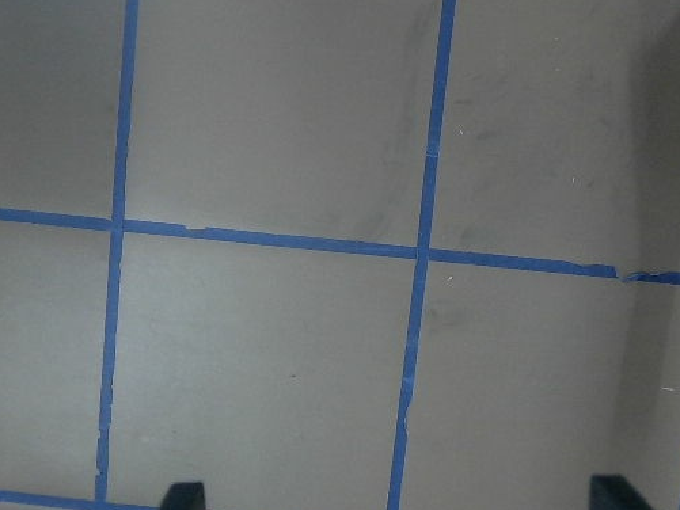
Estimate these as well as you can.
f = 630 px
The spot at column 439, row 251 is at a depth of 50 centimeters.
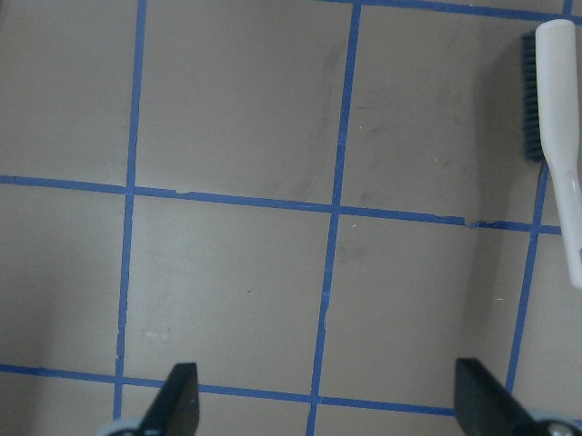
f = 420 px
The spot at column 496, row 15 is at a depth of 47 centimeters.
